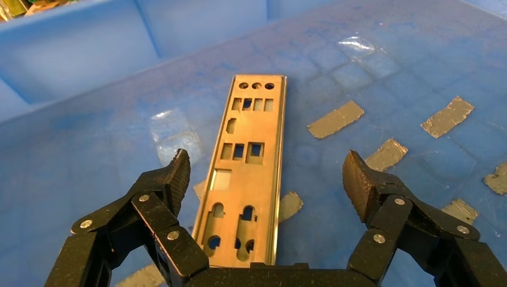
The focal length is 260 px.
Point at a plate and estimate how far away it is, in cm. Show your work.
Position in the image: (246, 131)
Edges: (209, 168), (280, 173)
Span in the image = √((280 - 209)² + (173 - 168)²) = 71 px
Real span ≈ 4.7 cm
Depth = focal length × real span / span in the image = 260 × 4.7 / 71 = 17.2 cm
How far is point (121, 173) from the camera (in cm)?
19.0
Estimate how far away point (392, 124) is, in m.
0.195
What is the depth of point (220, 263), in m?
0.141
